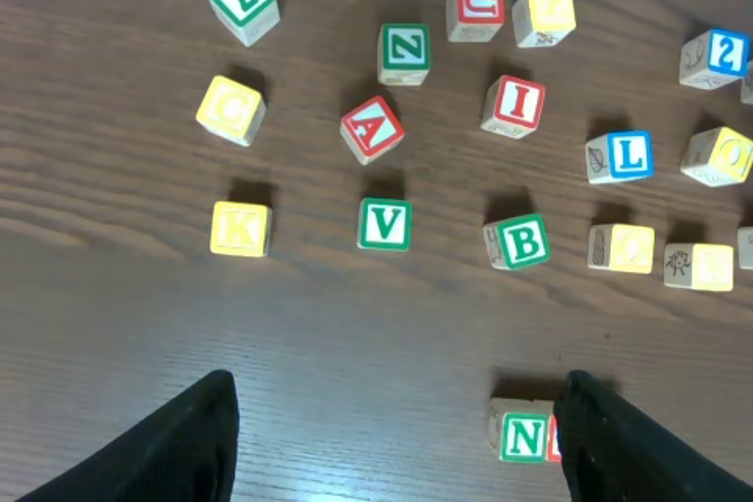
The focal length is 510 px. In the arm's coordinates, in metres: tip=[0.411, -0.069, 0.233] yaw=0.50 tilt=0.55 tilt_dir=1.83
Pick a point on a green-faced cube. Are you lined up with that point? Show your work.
Green-faced cube: pixel (406, 39)
Going straight down, the gripper lands at: (335, 299)
Gap right in the picture ≈ 0.039 m
Gap up in the picture ≈ 0.162 m
Picture right, in the arm's axes = (cos(yaw), sin(yaw)) = (cos(0.50), sin(0.50)) = (0.878, 0.479)
Picture up, in the arm's axes = (-sin(yaw), cos(yaw)) = (-0.479, 0.878)
Move = gap right * picture right + gap up * picture up = 0.039 * (0.878, 0.479) + 0.162 * (-0.479, 0.878) = (-0.043, 0.161) m
New position = tip + move = (0.411, -0.069) + (-0.043, 0.161) = (0.368, 0.092) m
Distance to move = sqrt((-0.043)^2 + 0.161^2) = 0.167 m
Lined up (within 0.02 m)? 0.167 >= 0.02, so no
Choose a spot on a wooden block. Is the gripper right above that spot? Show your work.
Wooden block: pixel (517, 96)
Going straight down, the gripper lands at: (335, 299)
Gap right in the picture ≈ 0.110 m
Gap up in the picture ≈ 0.131 m
Picture right, in the arm's axes = (cos(yaw), sin(yaw)) = (cos(0.50), sin(0.50)) = (0.878, 0.479)
Picture up, in the arm's axes = (-sin(yaw), cos(yaw)) = (-0.479, 0.878)
Move = gap right * picture right + gap up * picture up = 0.110 * (0.878, 0.479) + 0.131 * (-0.479, 0.878) = (0.034, 0.168) m
New position = tip + move = (0.411, -0.069) + (0.034, 0.168) = (0.445, 0.099) m
Distance to move = sqrt(0.034^2 + 0.168^2) = 0.171 m
Lined up (within 0.02 m)? 0.171 >= 0.02, so no
